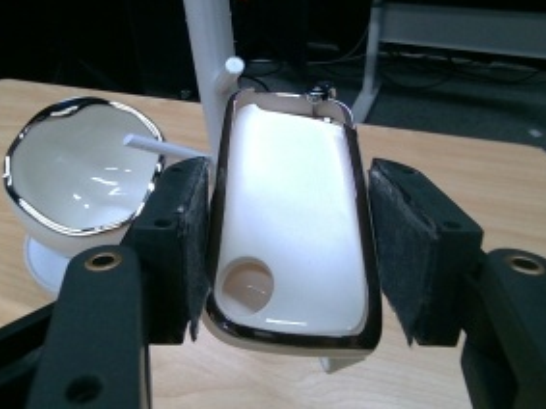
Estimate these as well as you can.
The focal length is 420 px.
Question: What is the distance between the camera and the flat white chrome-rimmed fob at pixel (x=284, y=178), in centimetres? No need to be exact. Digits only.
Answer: 9

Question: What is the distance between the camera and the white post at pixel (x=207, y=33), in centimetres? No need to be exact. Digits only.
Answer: 18

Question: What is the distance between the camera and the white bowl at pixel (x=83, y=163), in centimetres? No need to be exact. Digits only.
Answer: 38

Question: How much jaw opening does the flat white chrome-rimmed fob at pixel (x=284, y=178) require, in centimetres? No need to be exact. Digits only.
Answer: 3

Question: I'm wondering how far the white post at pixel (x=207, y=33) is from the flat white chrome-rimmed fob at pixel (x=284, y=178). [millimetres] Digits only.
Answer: 112

